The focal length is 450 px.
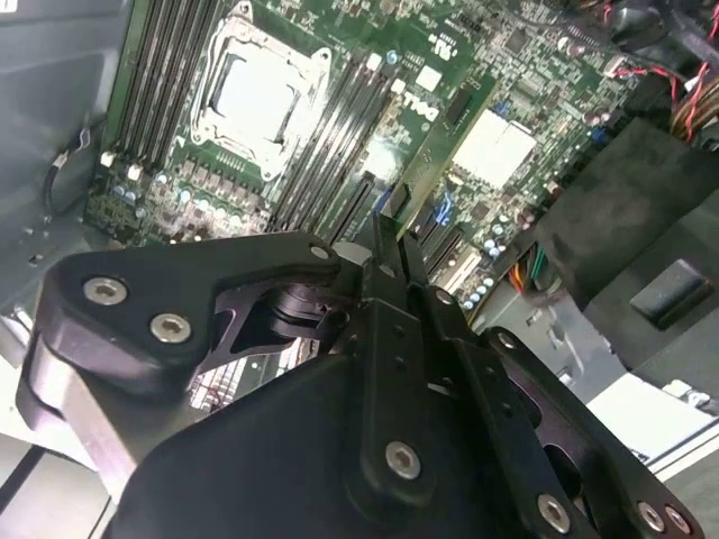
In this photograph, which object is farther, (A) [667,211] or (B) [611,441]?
(A) [667,211]

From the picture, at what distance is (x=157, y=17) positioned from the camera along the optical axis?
0.279 m

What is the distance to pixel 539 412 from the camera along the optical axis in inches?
4.08

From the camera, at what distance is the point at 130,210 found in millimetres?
358

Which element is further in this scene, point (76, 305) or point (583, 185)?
point (583, 185)

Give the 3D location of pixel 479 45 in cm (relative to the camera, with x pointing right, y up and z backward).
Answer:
(7.7, 14.1, -28.1)

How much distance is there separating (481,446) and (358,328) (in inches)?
1.30

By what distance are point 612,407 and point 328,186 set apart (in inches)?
9.16

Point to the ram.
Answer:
(443,153)

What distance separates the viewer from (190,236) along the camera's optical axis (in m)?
0.367

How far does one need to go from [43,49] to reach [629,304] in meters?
0.325

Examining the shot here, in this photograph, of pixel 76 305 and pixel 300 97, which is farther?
pixel 300 97

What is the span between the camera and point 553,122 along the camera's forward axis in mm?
304

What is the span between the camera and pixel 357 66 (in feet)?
0.948

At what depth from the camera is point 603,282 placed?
0.239 meters

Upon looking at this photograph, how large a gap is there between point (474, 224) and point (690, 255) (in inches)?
6.17

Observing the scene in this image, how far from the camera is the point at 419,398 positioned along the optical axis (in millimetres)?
77

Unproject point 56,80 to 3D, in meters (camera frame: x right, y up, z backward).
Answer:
(-0.170, 0.105, -0.248)
